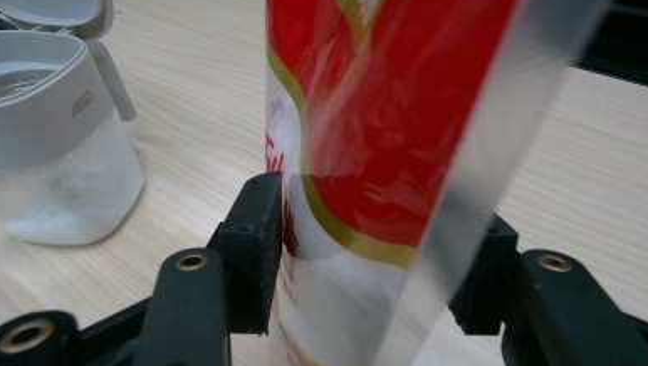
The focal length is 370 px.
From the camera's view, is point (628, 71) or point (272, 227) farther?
point (628, 71)

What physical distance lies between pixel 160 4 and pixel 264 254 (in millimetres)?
556

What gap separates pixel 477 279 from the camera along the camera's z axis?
78 millimetres

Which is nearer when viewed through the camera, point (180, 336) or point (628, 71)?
point (180, 336)

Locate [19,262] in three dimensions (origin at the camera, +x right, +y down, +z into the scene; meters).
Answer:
(-0.181, 0.047, 0.214)

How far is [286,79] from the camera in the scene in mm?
99

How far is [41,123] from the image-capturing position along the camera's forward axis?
0.544ft

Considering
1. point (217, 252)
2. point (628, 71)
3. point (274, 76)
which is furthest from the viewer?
point (628, 71)

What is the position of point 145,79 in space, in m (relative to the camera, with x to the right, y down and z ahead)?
(-0.181, -0.104, 0.363)

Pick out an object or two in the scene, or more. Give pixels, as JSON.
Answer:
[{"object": "pouch", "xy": [385, 145]}]

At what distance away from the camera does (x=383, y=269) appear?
0.073m

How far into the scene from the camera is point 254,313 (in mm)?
76

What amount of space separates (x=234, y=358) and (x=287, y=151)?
13.9cm

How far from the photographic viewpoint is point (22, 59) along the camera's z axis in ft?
0.673

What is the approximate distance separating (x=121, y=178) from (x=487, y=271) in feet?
0.730

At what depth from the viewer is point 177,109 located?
32.8cm

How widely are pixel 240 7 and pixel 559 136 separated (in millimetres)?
429

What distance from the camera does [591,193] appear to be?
10.76 inches
